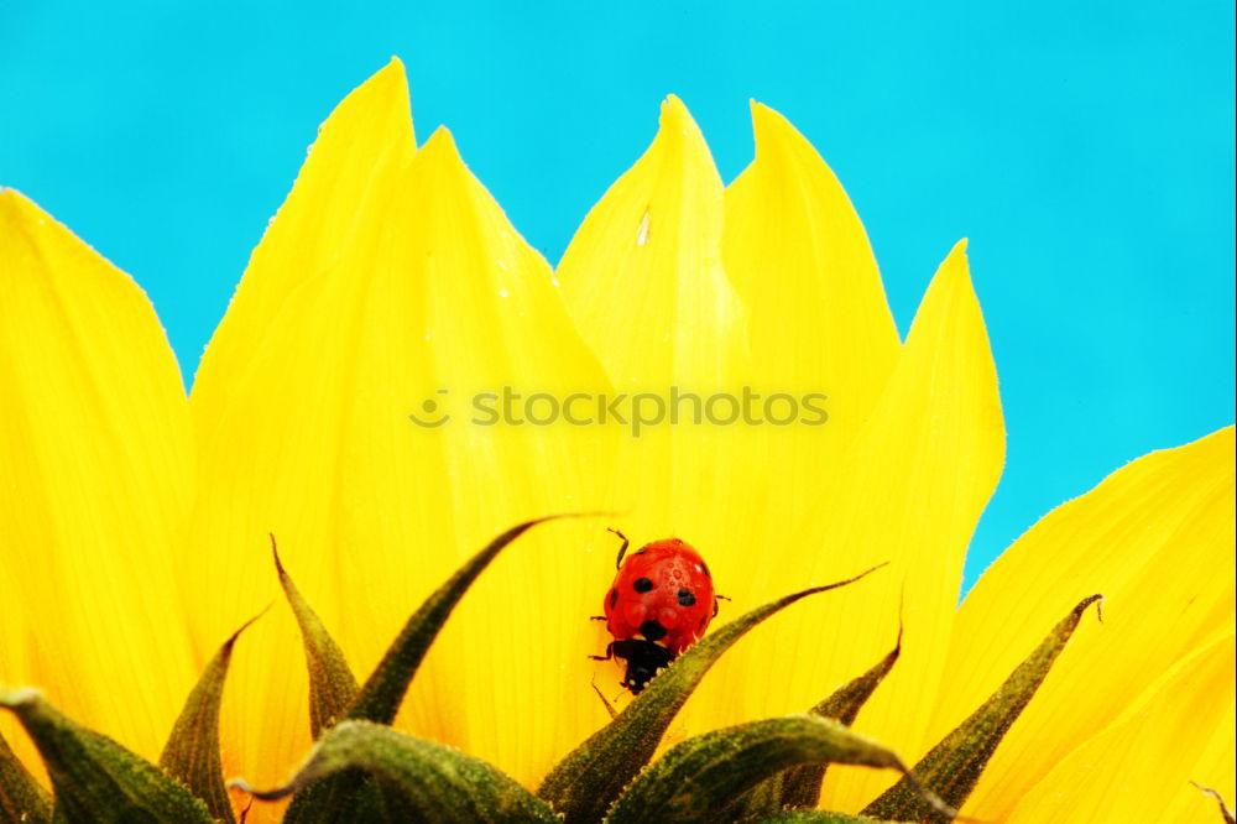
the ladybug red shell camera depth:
11.6 centimeters
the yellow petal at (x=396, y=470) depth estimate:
10.6 centimeters
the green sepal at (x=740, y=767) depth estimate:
9.5 centimeters
